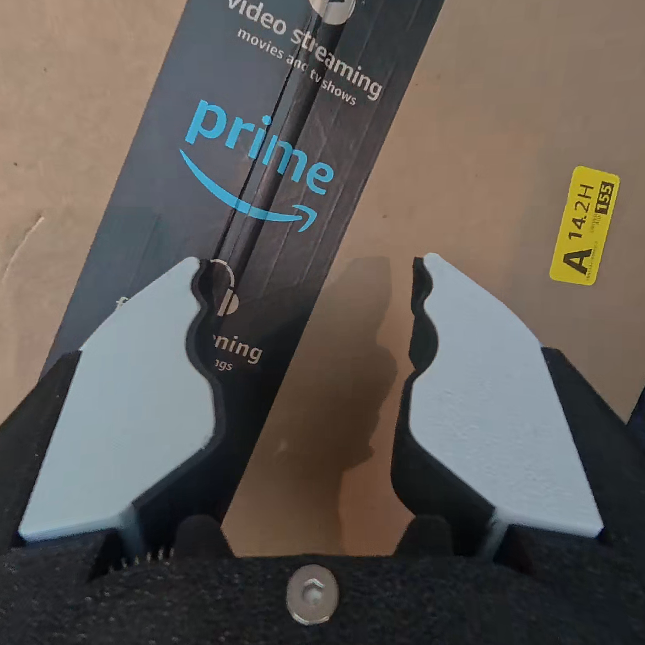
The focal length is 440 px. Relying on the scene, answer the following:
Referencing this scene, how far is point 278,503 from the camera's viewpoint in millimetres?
174

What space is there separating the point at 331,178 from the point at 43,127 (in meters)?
0.09

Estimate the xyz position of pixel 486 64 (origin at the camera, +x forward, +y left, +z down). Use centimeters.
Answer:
(15.6, -6.0, -9.5)

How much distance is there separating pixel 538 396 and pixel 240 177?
109 mm

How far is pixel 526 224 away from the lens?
0.582 feet

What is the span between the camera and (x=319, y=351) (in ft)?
0.54

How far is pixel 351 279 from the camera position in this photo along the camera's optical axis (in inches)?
6.41

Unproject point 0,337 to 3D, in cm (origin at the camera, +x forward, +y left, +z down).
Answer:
(13.6, 9.9, 0.4)

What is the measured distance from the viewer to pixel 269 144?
14.3cm

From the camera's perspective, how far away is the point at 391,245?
164mm

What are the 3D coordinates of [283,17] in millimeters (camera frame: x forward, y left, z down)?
(135, 13, -98)

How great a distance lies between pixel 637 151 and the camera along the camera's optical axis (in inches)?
7.30

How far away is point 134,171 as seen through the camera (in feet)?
0.45

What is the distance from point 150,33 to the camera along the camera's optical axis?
0.13 metres
